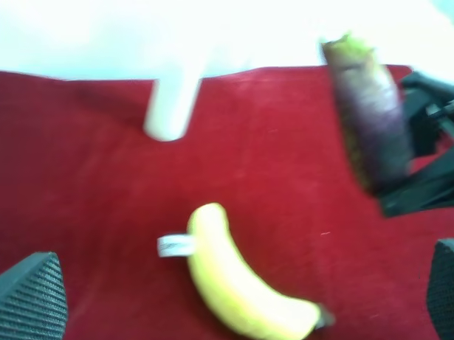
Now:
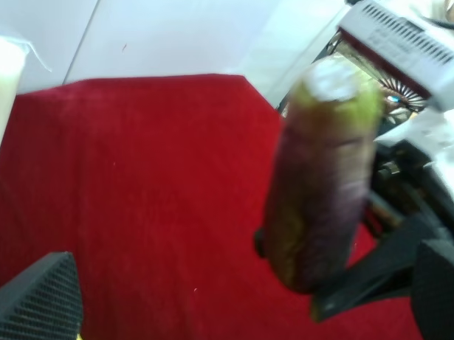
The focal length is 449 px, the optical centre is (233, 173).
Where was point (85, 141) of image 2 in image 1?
[252, 113]
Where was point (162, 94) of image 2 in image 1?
[323, 79]
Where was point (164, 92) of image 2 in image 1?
[325, 78]
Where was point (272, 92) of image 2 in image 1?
hidden
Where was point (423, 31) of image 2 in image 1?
out of view
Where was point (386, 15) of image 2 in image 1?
out of view
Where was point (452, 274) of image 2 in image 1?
on the gripper
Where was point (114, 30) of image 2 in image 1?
[282, 24]
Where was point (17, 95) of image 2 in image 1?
[207, 78]
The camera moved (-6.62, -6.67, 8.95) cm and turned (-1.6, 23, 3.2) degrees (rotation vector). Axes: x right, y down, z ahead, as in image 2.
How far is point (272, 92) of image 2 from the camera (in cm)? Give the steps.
In image 1: hidden, so can't triangulate
Depth ≈ 115.5 cm
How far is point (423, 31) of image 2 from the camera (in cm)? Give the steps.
In image 1: out of view, so can't triangulate
Depth ≈ 22.9 cm
